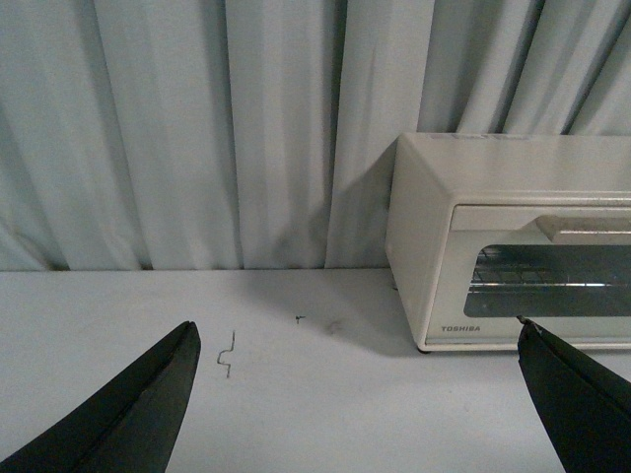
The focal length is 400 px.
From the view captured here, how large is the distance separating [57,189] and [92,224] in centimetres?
5.7

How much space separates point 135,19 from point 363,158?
28.0cm

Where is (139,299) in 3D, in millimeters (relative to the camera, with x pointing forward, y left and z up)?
(515, 231, -75)

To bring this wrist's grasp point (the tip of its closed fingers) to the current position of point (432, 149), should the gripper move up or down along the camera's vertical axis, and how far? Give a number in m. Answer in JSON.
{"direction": "up", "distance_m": 0.121}

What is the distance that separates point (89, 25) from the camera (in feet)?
1.289

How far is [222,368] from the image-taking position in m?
0.419

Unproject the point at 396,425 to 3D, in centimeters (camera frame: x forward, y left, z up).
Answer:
(36.3, -7.6, -17.0)

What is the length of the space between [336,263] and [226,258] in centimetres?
15.7

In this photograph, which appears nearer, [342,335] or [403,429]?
[403,429]

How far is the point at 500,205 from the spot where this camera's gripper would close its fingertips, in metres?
0.268

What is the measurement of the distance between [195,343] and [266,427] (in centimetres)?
29.9

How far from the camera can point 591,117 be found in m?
0.466

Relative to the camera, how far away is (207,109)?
441 millimetres

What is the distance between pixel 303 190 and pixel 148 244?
0.737ft

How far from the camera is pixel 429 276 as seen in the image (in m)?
0.368

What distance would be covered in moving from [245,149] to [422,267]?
0.792 feet

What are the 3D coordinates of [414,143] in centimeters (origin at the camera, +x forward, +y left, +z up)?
(43.7, -11.1, 11.0)

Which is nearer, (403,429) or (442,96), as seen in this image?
(403,429)

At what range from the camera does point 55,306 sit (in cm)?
49.6

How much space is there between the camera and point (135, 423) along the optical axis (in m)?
0.071

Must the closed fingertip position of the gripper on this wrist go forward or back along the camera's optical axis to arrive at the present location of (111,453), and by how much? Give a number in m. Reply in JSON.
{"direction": "back", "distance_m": 0.037}

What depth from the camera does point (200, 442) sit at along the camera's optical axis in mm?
345

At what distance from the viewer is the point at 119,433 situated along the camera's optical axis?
6.6 centimetres

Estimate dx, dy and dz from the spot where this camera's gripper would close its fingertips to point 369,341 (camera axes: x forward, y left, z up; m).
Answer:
(0.353, -0.054, -0.093)
